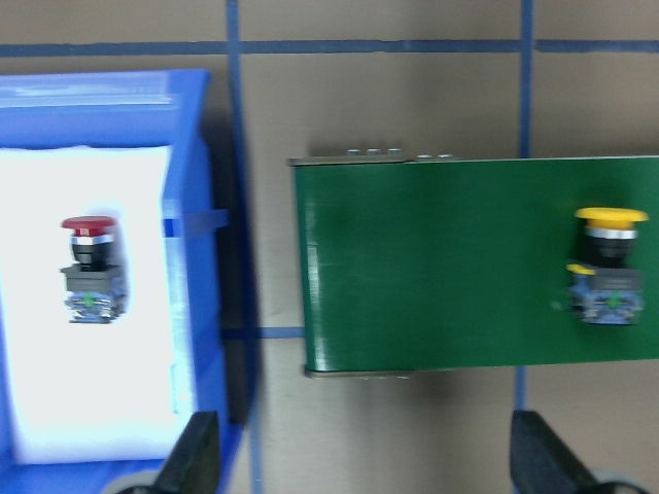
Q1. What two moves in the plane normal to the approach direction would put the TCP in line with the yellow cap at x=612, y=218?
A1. right 18.1 cm, up 5.9 cm

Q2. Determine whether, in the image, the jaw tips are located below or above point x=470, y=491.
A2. above

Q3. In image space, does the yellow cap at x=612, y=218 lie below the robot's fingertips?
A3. no

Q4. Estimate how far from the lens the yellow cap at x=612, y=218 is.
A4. 33.2 cm

